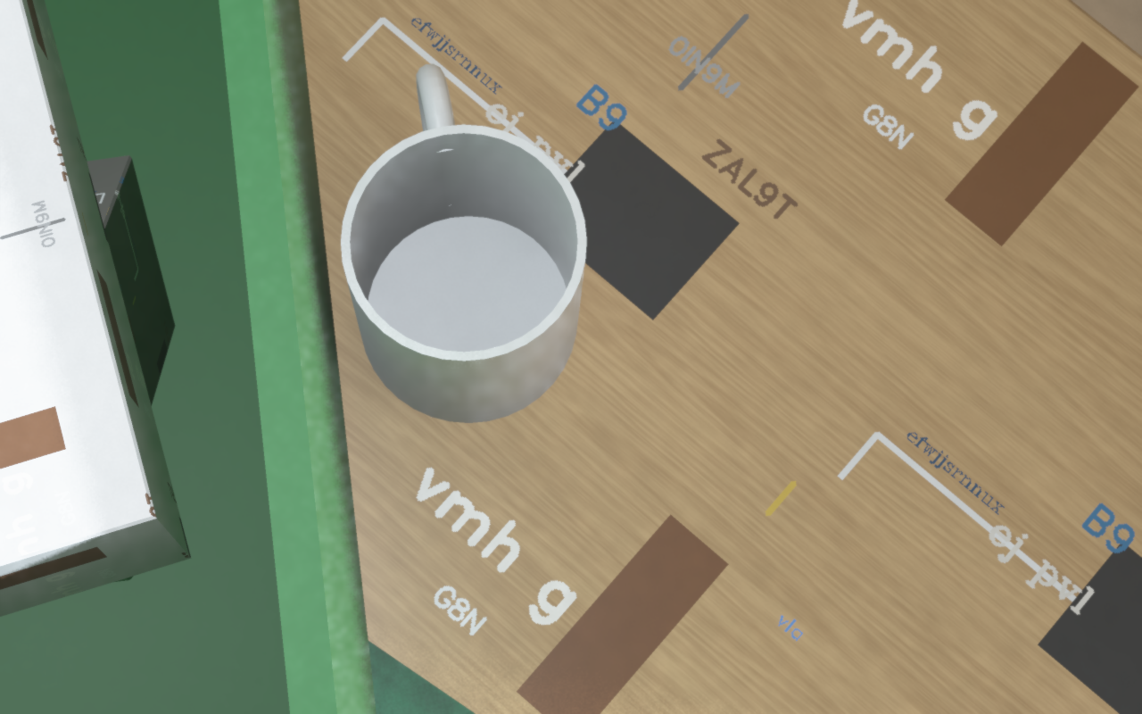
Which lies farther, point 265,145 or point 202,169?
point 202,169

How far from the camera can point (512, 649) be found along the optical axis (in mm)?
825

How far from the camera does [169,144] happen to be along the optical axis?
86.1 centimetres

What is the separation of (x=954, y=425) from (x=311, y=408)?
29.5 centimetres

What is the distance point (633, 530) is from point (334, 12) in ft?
0.756

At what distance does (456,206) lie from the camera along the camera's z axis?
84.5 cm

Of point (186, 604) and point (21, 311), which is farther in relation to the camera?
point (186, 604)

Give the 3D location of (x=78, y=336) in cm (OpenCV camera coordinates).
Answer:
(-13.9, -0.6, 64.6)

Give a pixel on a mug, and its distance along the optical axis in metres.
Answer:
(464, 265), 0.854 metres

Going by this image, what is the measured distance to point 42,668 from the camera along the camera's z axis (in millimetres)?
814

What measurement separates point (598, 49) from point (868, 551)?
8.54 inches

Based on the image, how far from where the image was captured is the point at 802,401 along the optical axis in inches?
33.43

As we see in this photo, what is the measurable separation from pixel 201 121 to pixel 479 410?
156mm

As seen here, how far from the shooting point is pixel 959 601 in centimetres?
83.3

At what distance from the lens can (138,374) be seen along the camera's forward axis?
686mm

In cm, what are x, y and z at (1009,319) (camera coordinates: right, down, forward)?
(16.4, -1.4, 85.9)

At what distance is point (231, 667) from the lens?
2.677 ft

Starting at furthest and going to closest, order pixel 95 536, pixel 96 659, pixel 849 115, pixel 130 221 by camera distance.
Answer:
pixel 849 115
pixel 96 659
pixel 130 221
pixel 95 536
